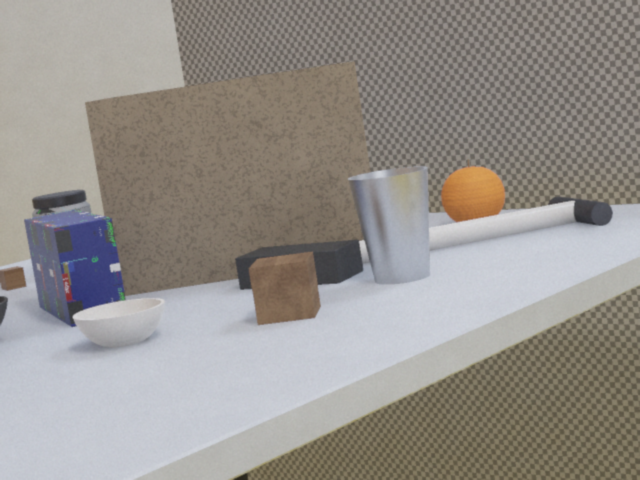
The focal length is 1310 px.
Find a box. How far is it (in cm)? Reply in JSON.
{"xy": [74, 262], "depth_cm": 131.0}
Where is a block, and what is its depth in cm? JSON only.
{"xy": [12, 278], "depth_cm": 165.0}
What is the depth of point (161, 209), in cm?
145.2
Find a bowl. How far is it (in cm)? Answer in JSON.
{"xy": [123, 325], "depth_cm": 115.2}
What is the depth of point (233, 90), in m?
1.438
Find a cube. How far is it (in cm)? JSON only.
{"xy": [285, 288], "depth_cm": 117.2}
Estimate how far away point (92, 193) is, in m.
4.882
